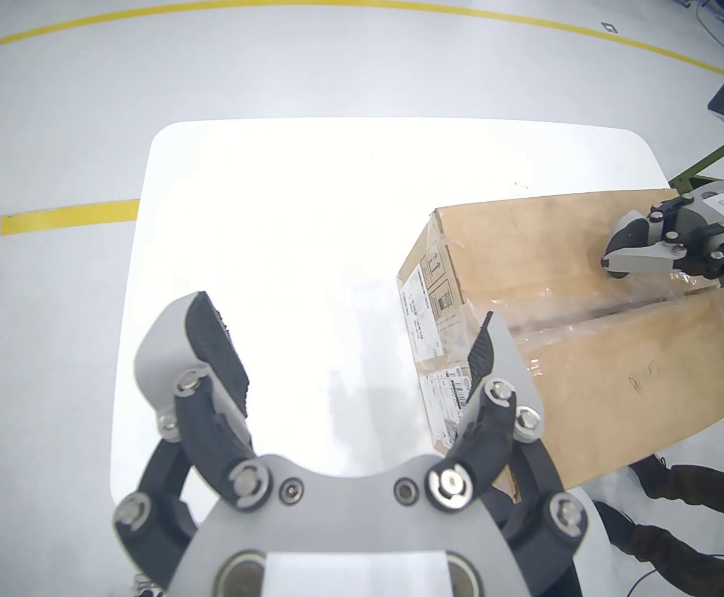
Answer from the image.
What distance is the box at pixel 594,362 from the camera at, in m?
0.214m.
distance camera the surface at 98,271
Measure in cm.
97.0cm.
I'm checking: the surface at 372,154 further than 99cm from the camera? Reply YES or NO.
NO.
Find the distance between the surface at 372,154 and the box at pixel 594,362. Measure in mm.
423mm.
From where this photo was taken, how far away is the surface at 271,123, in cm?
46.1cm.
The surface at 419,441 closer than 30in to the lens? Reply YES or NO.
YES.
